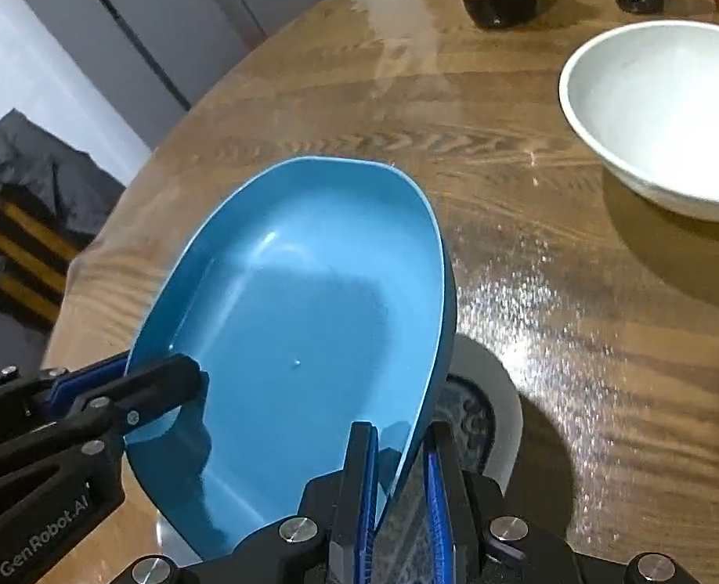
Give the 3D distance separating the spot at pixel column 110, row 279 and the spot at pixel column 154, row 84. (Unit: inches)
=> approx 50.7in
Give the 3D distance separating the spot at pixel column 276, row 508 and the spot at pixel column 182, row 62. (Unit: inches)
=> approx 56.3in
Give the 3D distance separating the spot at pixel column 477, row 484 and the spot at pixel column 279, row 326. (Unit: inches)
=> approx 3.9in
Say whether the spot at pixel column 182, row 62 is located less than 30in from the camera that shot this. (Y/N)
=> N
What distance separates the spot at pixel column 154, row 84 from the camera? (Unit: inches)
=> Close to 54.6in.
